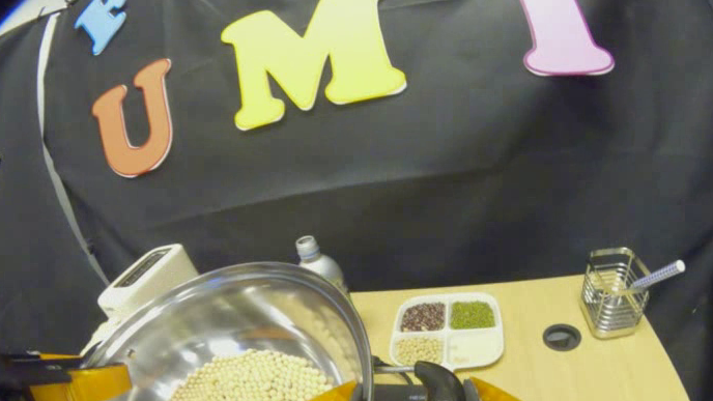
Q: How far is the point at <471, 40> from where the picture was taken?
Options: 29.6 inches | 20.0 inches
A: 20.0 inches
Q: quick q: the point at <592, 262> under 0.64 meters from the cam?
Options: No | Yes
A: Yes
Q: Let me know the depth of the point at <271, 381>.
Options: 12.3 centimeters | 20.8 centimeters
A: 20.8 centimeters
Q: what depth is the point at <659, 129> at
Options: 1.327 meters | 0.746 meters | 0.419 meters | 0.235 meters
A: 0.419 meters
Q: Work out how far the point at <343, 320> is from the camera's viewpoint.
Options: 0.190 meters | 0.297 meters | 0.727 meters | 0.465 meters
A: 0.190 meters
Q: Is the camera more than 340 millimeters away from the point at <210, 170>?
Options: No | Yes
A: Yes
